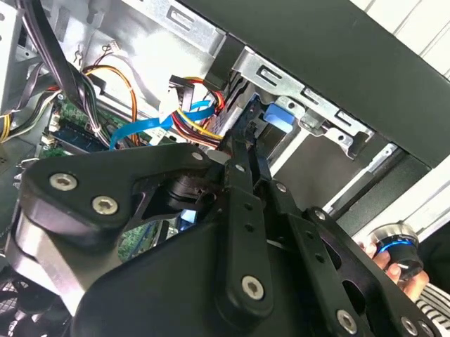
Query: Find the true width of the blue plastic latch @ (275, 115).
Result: 0.011 metres
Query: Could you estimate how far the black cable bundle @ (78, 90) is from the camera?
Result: 0.218 metres
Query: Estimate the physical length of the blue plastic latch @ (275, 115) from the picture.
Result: 0.016 metres
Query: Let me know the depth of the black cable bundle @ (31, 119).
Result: 0.310 metres
